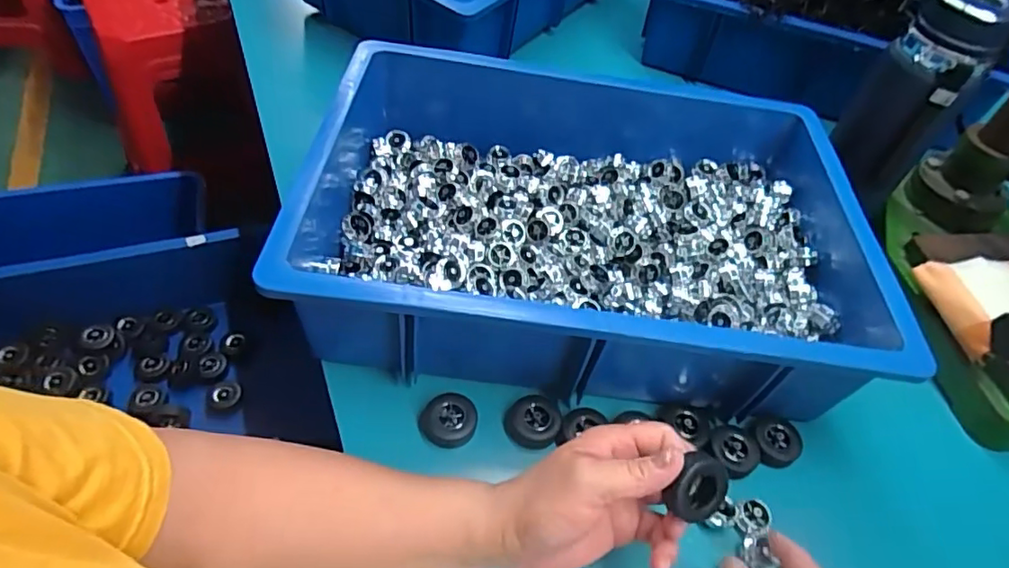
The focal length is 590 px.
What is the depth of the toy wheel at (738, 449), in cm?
43.0
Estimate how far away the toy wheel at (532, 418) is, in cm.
42.5
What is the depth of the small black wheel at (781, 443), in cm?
44.1
